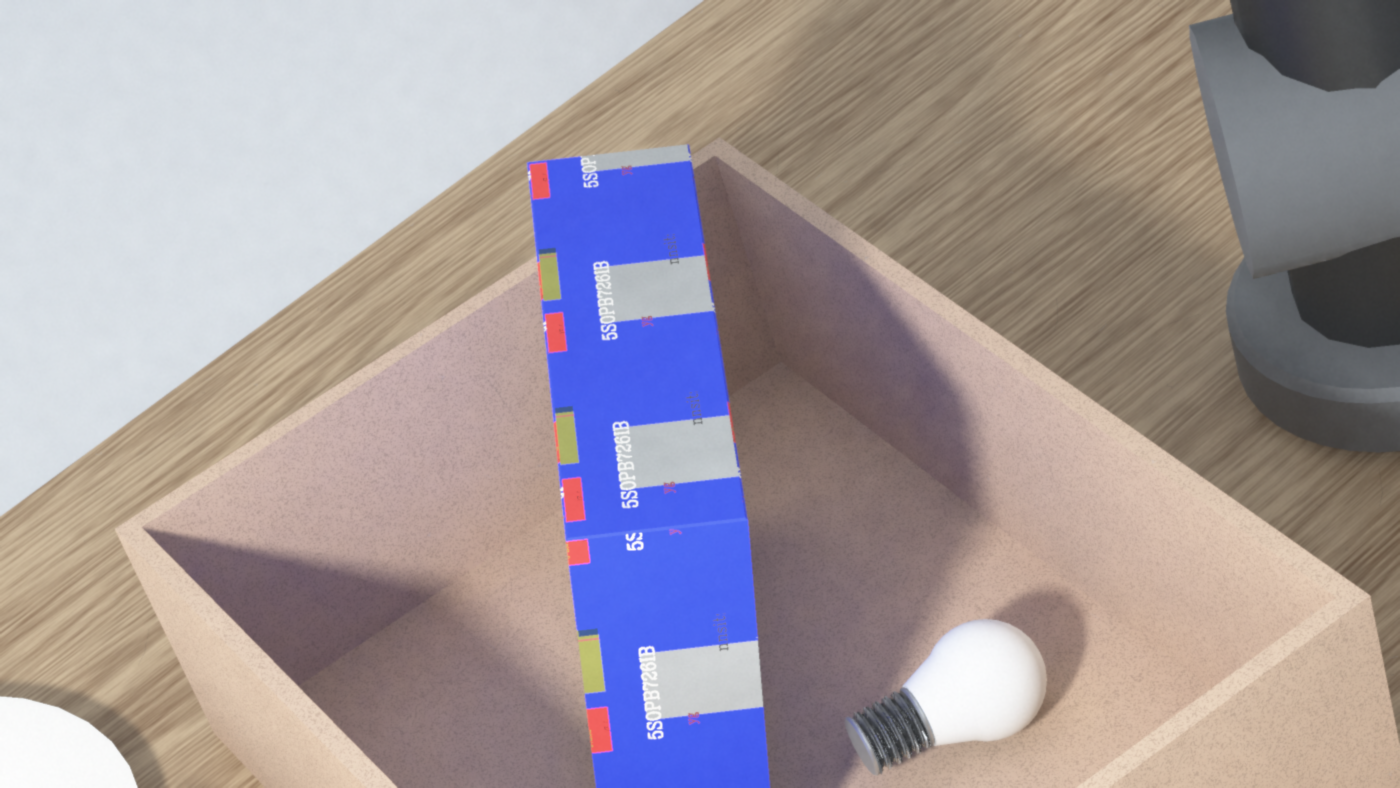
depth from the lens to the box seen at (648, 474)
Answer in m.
1.37 meters

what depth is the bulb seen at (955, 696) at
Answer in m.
1.49 meters

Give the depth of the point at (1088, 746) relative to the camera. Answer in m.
1.50 meters

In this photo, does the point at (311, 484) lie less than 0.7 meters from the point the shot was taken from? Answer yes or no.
no

